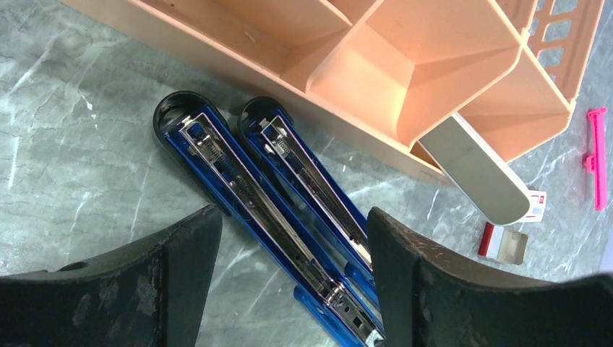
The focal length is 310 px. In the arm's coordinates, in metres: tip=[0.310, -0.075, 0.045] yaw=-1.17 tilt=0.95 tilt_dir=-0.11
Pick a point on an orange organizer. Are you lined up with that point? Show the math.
Orange organizer: at (373, 66)
Going straight down, the gripper lands at: (271, 204)
Gap right in the image ≈ 0.060 m
Gap up in the image ≈ 0.078 m
Image right, in the arm's axes = (cos(yaw), sin(yaw)) = (cos(-1.17), sin(-1.17)) = (0.390, -0.921)
Image up, in the arm's axes = (-sin(yaw), cos(yaw)) = (0.921, 0.390)
Move = gap right × image right + gap up × image up = 0.060 × (0.390, -0.921) + 0.078 × (0.921, 0.390) = (0.095, -0.025) m
Goal = tip + move = (0.310, -0.075) + (0.095, -0.025) = (0.405, -0.100) m
Length of the move = √(0.095² + (-0.025)²) = 0.098 m
Lined up (within 0.02 m)? 0.098 ≥ 0.02, so no
